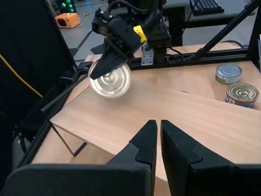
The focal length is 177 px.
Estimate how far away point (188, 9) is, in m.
1.062
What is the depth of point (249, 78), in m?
0.625
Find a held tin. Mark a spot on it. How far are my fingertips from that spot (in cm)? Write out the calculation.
Where the fingertips would meet: pixel (157, 130), depth ~ 11.0 cm
Held tin: pixel (111, 80), depth ~ 37.0 cm
Ahead = object depth - fingertip depth = 37.0 - 11.0 = 26.0 cm
Right of the fingertips ~ -7.3 cm
Down from the fingertips ~ -5.9 cm
Total distance = sqrt(ahead**2 + right**2 + down**2) = sqrt(26.0**2 + (-7.3)**2 + (-5.9)**2) = 27.6 cm
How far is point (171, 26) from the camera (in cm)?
105.7
